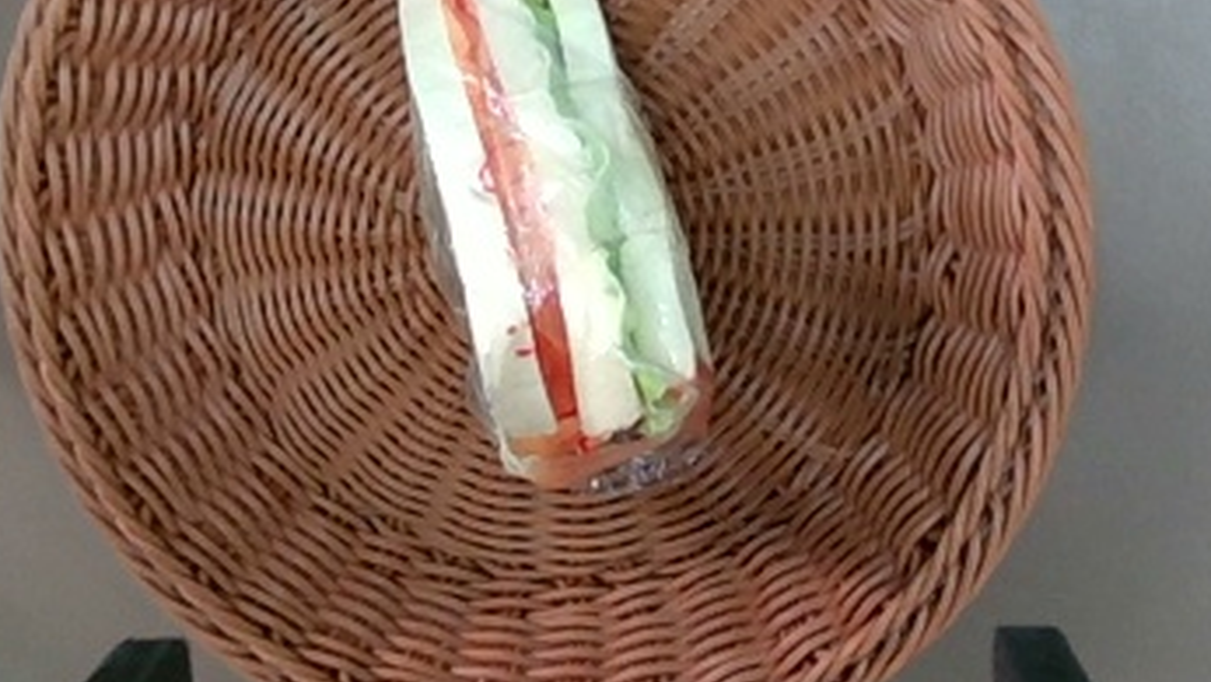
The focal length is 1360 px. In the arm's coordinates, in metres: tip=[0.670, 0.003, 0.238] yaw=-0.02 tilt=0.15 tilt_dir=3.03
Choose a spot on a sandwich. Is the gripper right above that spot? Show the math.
Sandwich: at (547, 197)
Going straight down, the gripper lands at: (756, 219)
Offset right in the image ≈ -0.039 m
Offset up in the image ≈ 0.021 m
Image right, in the arm's axes = (cos(yaw), sin(yaw)) = (cos(-0.02), sin(-0.02)) = (1.000, -0.020)
Image up, in the arm's axes = (-sin(yaw), cos(yaw)) = (0.020, 1.000)
Move = offset right × image right + offset up × image up = -0.039 × (1.000, -0.020) + 0.021 × (0.020, 1.000) = (-0.039, 0.022) m
Goal = tip + move = (0.670, 0.003) + (-0.039, 0.022) = (0.631, 0.025) m
Length of the move = √((-0.039)² + 0.022²) = 0.045 m
Lined up (within 0.02 m)? 0.045 ≥ 0.02, so no
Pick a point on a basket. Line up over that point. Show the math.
Basket: at (229, 313)
Going straight down, the gripper lands at: (756, 219)
Offset right in the image ≈ -0.162 m
Offset up in the image ≈ -0.032 m
Image right, in the arm's axes = (cos(yaw), sin(yaw)) = (cos(-0.02), sin(-0.02)) = (1.000, -0.020)
Image up, in the arm's axes = (-sin(yaw), cos(yaw)) = (0.020, 1.000)
Move = offset right × image right + offset up × image up = -0.162 × (1.000, -0.020) + (-0.032) × (0.020, 1.000) = (-0.163, -0.029) m
Goal = tip + move = (0.670, 0.003) + (-0.163, -0.029) = (0.507, -0.026) m
Length of the move = √((-0.163)² + (-0.029)²) = 0.166 m
Lined up to begin with (within 0.02 m)? 0.166 ≥ 0.02, so no
